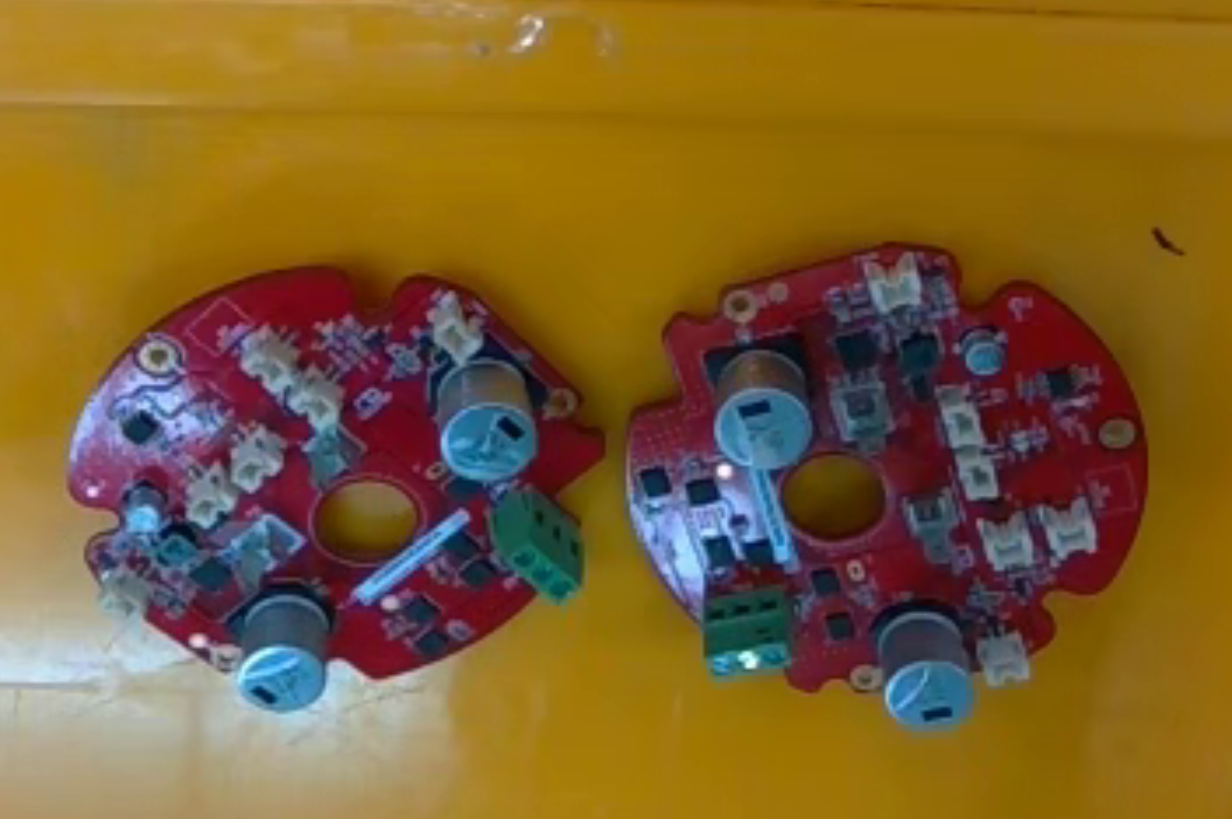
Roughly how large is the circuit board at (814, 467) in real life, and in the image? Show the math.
True size ~ 9.2 cm
Endpoints: (628, 467), (1146, 467)
Apparent size = 1146 - 628 = 518 px
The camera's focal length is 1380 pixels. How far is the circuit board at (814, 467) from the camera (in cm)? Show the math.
Depth = focal length * true size / apparent size = 1380 * 9.2 / 518 = 24.5 cm
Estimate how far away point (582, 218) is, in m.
0.238
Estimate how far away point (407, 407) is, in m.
0.243
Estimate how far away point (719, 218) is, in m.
0.238
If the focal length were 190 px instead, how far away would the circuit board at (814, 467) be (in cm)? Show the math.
Depth = focal length * true size / apparent size = 190 * 9.2 / 518 = 3.4 cm
